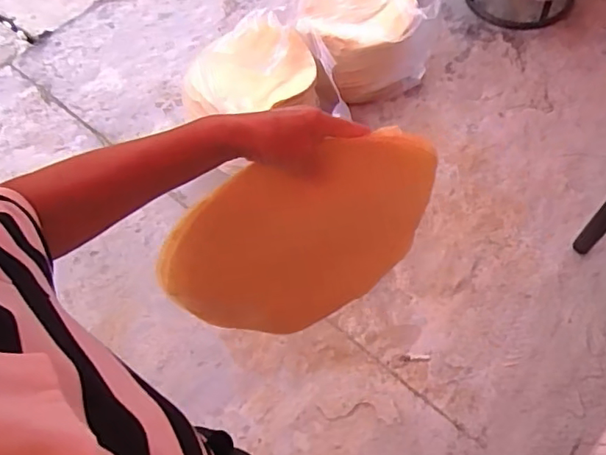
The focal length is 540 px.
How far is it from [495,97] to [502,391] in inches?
35.61

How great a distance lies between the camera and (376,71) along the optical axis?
164.0 centimetres

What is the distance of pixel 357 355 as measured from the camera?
1351mm

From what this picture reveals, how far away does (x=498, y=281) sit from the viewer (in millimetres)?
1424

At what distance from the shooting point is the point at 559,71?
1.733 m

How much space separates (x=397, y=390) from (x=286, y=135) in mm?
976

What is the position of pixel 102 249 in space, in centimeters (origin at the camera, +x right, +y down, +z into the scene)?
(-55.9, 6.3, 152.1)

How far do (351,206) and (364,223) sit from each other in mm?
41

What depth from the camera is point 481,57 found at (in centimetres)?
180.8

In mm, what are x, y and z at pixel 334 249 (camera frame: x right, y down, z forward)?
(38, 26, 647)

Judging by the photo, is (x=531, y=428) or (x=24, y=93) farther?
(x=24, y=93)

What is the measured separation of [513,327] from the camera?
1361mm

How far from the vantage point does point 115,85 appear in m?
1.877

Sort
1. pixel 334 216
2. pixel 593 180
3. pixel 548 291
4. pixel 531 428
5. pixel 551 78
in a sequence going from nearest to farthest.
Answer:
1. pixel 334 216
2. pixel 531 428
3. pixel 548 291
4. pixel 593 180
5. pixel 551 78

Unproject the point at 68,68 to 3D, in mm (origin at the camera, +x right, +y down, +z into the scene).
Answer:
(-822, -554, 1905)

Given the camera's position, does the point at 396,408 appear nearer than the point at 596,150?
Yes

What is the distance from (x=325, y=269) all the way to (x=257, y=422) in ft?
2.450

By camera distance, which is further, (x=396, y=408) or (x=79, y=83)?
(x=79, y=83)

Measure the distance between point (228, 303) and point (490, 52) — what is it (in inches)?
59.15

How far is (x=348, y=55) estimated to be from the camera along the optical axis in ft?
5.137

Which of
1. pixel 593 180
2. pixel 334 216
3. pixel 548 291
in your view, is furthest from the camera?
pixel 593 180

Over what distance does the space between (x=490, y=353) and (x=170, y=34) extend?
1515mm

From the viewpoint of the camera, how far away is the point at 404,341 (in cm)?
136.1
